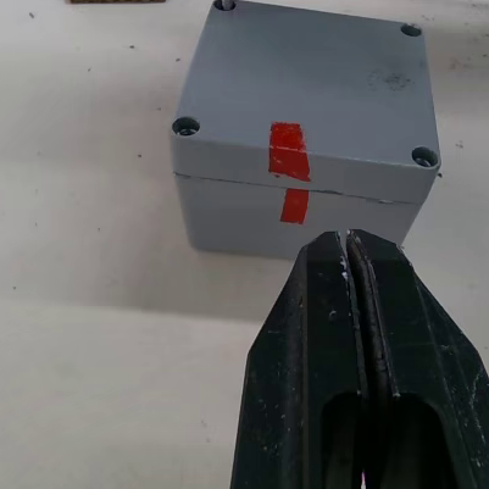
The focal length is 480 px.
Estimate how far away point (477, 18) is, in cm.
28.1
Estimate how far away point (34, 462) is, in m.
0.128
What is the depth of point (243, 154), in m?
0.133
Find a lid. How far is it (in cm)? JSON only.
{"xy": [310, 85], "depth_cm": 14.8}
